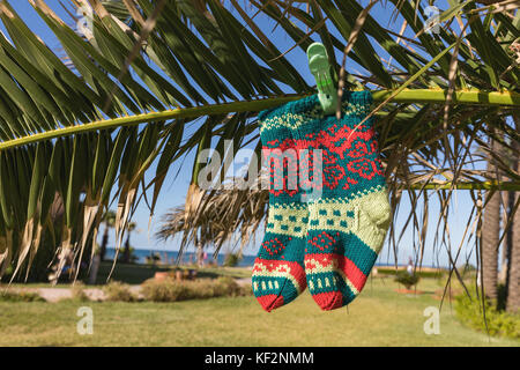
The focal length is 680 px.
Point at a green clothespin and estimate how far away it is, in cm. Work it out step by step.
Position in the image: (322, 76)
Opposite edges: (314, 43), (332, 113)
Span in pixels = √((332 − 314)² + (113 − 43)²) = 72 px
Real span ≈ 7.4 cm
Distance = focal length × real span / span in pixels = 680 × 7.4 / 72 = 69.9 cm
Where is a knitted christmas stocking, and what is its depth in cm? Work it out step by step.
Position in the image: (343, 200)
Opposite edges: (339, 306), (346, 91)
Span in pixels = √((346 − 339)² + (306 − 91)²) = 215 px
Real span ≈ 22.4 cm
Distance = focal length × real span / span in pixels = 680 × 22.4 / 215 = 70.8 cm
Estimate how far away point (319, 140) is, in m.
0.711
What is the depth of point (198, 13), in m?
0.698
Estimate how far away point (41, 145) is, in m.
0.744
